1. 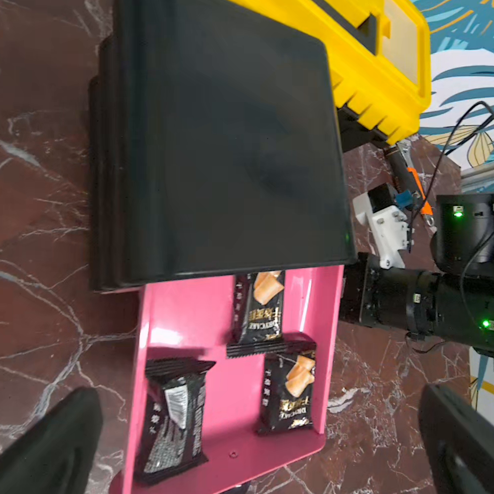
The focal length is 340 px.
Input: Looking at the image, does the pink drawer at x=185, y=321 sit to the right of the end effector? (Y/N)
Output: N.
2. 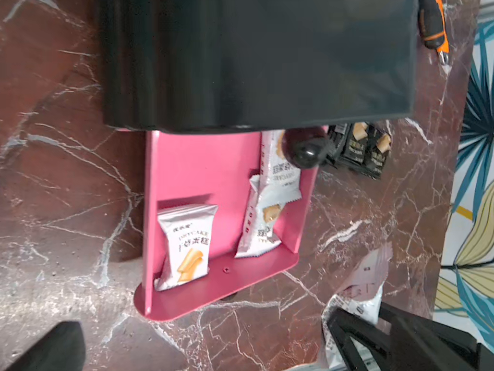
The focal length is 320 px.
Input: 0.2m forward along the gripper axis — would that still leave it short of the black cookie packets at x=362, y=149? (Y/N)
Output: Y.
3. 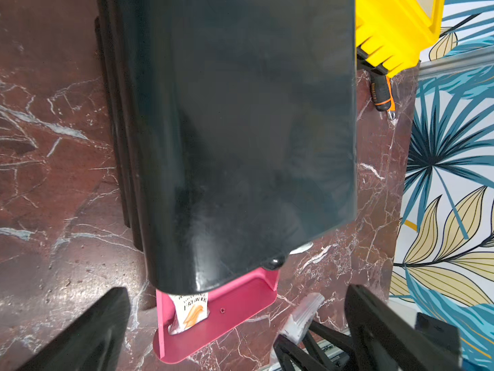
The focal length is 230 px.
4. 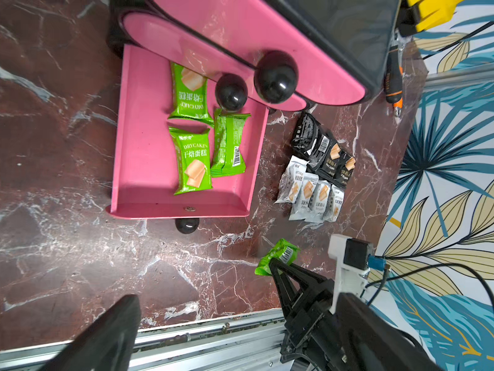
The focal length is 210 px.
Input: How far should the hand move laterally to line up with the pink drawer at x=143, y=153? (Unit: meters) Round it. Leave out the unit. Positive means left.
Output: +0.11
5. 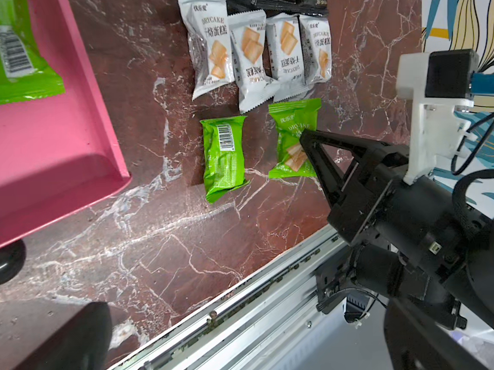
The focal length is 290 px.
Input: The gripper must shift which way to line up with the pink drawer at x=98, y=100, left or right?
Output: left
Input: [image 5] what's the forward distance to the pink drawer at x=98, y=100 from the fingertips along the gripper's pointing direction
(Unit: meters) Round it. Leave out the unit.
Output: 0.12
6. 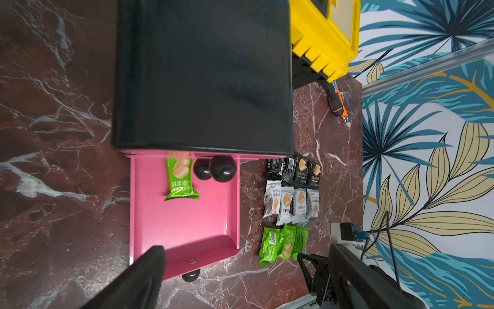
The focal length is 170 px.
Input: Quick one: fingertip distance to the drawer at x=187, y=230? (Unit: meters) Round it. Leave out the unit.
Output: 0.25
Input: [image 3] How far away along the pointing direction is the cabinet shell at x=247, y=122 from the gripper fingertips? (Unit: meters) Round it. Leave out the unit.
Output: 0.07
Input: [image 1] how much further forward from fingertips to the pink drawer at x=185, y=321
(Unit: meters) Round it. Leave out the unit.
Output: 0.12
